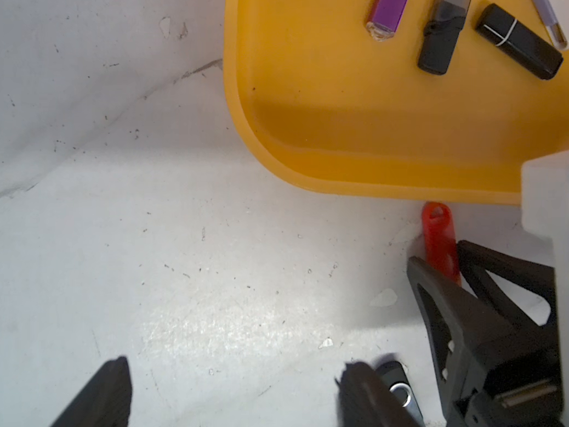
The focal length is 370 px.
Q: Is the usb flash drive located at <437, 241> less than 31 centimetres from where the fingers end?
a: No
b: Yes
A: b: Yes
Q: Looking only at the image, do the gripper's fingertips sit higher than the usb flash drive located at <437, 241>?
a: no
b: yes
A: a: no
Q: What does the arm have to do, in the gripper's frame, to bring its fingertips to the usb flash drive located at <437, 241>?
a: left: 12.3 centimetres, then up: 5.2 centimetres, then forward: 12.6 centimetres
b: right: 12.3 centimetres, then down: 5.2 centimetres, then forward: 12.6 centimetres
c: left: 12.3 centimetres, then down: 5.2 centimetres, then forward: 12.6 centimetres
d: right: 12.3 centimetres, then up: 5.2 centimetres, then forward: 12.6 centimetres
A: b: right: 12.3 centimetres, then down: 5.2 centimetres, then forward: 12.6 centimetres
